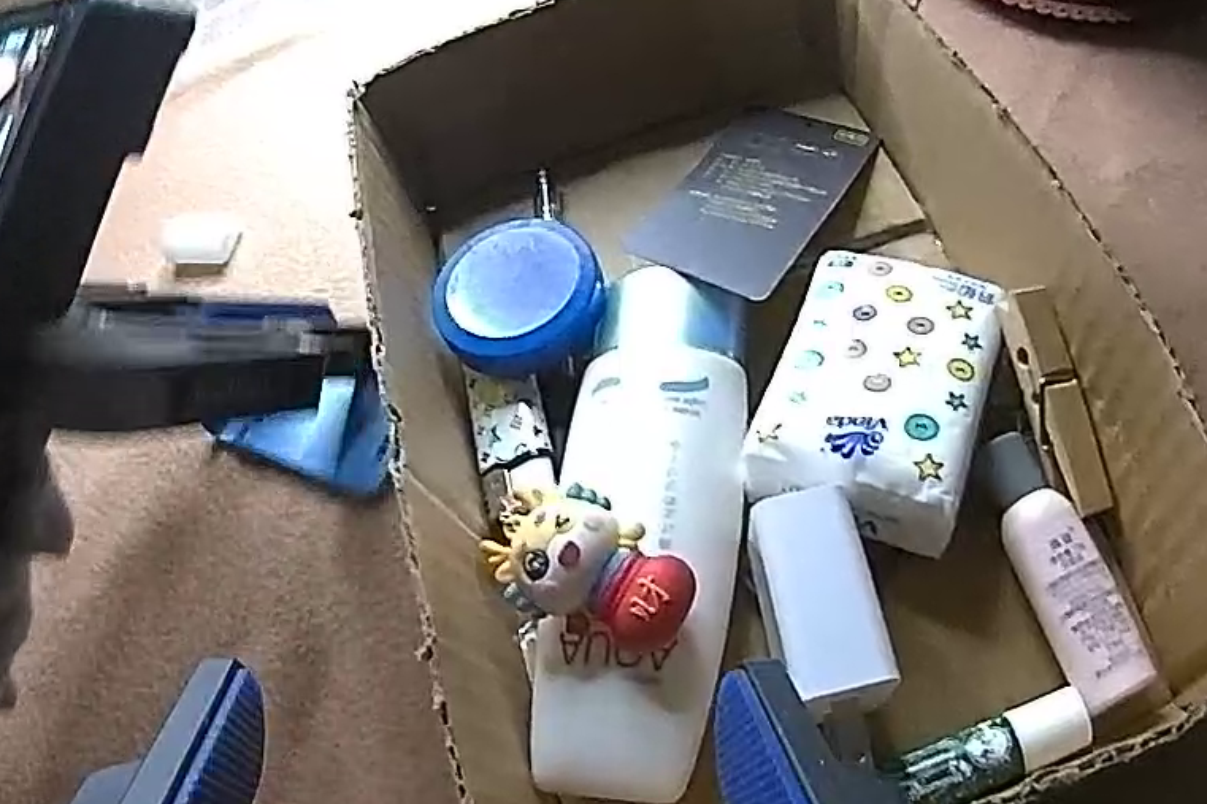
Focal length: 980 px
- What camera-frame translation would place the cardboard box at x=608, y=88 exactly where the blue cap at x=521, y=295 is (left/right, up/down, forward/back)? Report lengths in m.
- left 0.032 m / down 0.079 m / back 0.050 m
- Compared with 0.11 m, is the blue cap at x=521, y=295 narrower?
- yes
